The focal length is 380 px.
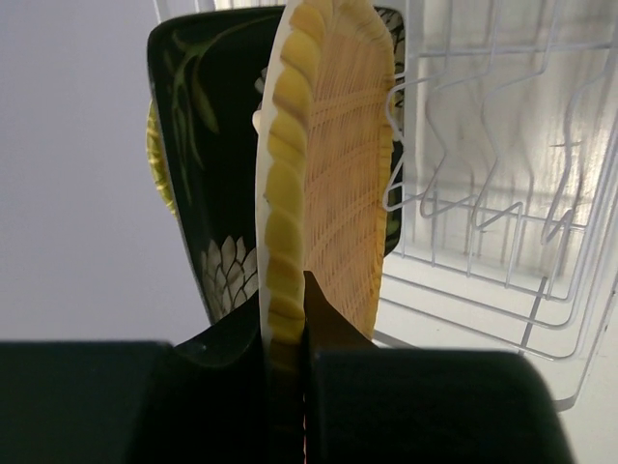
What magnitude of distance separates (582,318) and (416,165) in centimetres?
17.8

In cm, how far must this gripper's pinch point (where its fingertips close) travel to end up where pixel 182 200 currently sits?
7.1

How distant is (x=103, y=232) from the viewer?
35.2cm

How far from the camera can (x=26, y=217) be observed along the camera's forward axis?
1.039 ft

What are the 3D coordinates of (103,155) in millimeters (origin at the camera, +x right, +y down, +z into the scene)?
(-184, -72, 339)

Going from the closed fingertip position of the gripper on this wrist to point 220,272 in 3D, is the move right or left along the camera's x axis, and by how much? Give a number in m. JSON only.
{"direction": "left", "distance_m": 0.042}

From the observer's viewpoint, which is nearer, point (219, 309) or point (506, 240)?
point (219, 309)

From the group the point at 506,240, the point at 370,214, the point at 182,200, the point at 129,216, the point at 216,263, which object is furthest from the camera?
the point at 129,216

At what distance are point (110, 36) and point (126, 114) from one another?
0.067 m

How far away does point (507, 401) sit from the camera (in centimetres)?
3.1

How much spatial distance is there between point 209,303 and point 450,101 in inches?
8.87

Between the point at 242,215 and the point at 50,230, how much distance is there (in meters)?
0.223

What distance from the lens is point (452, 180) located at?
1.011ft

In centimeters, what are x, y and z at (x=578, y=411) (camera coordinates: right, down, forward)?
(24.0, 15.6, 33.1)

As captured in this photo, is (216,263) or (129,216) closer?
(216,263)

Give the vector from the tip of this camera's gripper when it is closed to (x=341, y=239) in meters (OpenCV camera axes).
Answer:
(0.024, -0.015, 0.059)

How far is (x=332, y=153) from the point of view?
0.589ft

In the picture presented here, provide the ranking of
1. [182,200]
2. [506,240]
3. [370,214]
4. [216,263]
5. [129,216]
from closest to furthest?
[182,200]
[216,263]
[370,214]
[506,240]
[129,216]

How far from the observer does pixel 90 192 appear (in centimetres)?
33.7

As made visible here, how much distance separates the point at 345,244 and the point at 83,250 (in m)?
0.265

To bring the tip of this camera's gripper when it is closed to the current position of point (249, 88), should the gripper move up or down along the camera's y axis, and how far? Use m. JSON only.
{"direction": "up", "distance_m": 0.093}

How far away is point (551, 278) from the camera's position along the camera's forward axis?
0.945 feet

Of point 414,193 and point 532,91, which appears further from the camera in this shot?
point 414,193

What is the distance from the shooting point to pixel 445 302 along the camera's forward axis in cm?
36.5

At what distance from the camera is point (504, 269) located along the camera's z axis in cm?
31.4

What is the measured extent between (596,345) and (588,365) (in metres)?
0.023

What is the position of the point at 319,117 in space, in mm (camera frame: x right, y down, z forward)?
(5, -48, 155)
